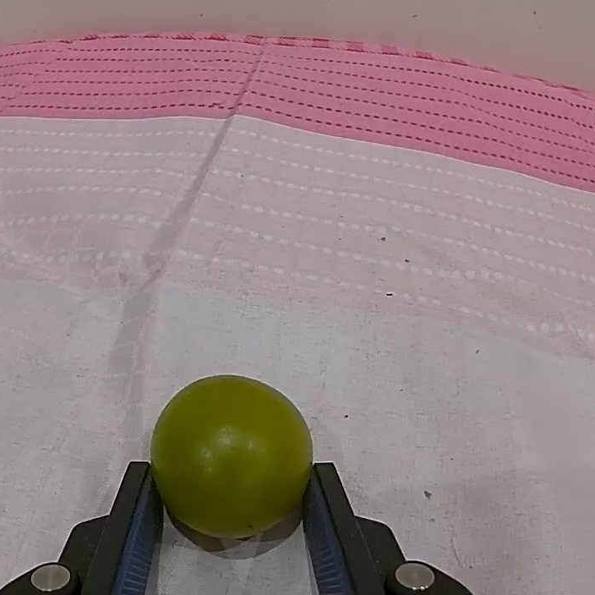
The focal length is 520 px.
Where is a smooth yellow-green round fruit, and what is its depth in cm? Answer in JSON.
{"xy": [230, 440], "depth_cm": 10.3}
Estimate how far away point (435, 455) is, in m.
0.131
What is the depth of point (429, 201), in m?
0.206
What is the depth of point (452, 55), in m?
0.325
